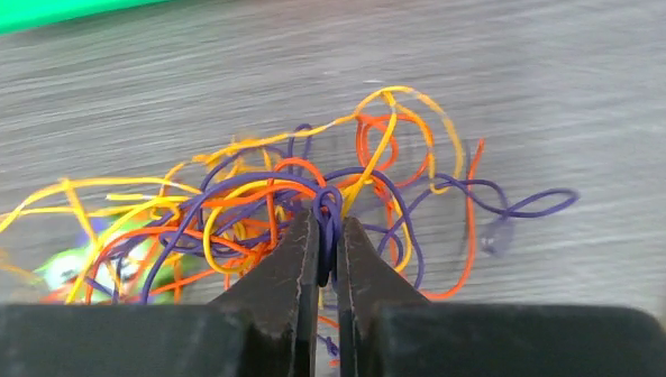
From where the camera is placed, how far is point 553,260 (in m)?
0.21

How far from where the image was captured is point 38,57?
0.919ft

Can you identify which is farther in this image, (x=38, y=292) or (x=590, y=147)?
(x=38, y=292)

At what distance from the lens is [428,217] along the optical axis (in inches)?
8.73

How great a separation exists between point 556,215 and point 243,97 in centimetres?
16.0

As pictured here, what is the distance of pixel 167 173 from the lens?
25.2cm

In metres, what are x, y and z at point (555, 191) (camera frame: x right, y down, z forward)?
(0.098, 0.001, 0.211)

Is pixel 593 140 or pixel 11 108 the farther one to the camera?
pixel 11 108

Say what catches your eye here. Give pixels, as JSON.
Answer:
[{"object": "cables", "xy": [231, 205]}]

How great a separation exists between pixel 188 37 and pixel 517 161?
18.1cm

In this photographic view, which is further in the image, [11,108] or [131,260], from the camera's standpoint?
[11,108]

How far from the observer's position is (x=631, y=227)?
0.666 ft

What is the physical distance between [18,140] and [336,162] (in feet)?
0.61

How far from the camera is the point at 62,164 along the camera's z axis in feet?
0.88

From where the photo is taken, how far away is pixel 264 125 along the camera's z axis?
0.801 feet

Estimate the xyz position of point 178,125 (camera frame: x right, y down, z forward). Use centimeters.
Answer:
(-8.1, -3.3, 25.5)

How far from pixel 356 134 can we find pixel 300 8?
74 mm

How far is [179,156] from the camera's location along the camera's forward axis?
9.94 inches
